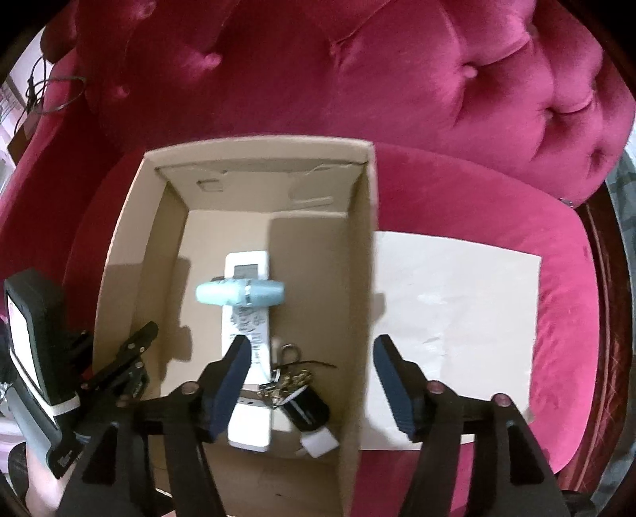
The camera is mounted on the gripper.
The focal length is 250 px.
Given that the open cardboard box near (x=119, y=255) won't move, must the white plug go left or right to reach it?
Left

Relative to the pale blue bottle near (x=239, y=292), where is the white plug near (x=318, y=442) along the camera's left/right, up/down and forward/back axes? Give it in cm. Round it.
Right: 7 centimeters; down: 14 centimeters; back: 2 centimeters

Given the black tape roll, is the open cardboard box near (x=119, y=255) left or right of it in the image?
Left

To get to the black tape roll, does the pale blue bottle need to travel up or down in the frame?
Down

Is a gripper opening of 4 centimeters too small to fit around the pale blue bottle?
No

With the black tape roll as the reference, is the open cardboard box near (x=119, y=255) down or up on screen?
Up

